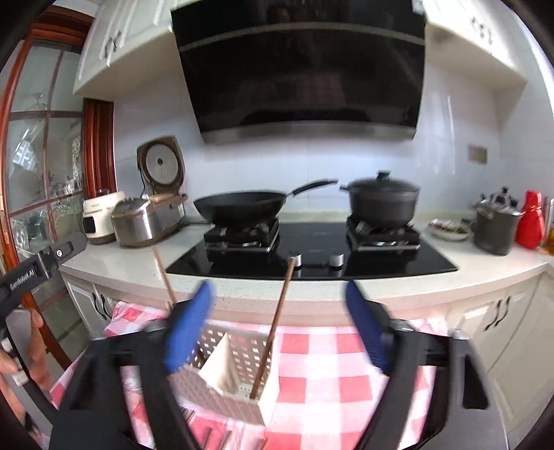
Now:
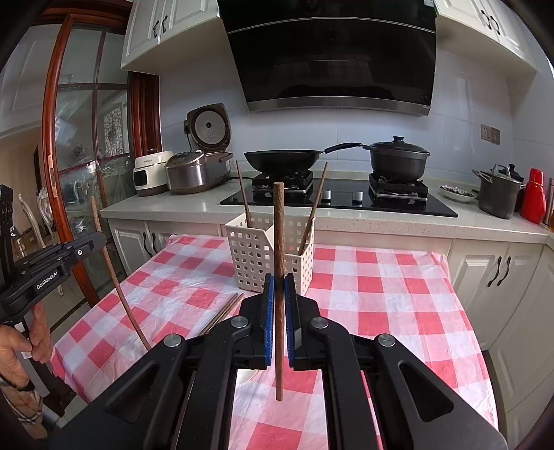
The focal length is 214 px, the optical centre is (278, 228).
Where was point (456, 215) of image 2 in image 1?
[454, 268]
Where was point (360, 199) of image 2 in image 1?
[339, 264]
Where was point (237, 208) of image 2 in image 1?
[184, 281]
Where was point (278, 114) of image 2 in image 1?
[238, 146]
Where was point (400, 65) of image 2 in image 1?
[383, 83]
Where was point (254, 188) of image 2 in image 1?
[208, 245]
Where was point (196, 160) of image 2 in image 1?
[143, 209]
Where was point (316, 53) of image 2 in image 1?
[282, 70]
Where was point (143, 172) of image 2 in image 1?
[91, 218]
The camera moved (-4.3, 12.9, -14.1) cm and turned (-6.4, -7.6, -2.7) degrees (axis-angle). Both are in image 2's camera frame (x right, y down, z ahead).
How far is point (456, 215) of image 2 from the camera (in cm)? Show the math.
Same point in image 1: (454, 268)
Lens distortion: too large to triangulate
Depth ≈ 49.9 cm
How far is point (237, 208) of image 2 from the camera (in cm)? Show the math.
Same point in image 1: (184, 281)
Lens distortion: too large to triangulate
Depth ≈ 66.9 cm
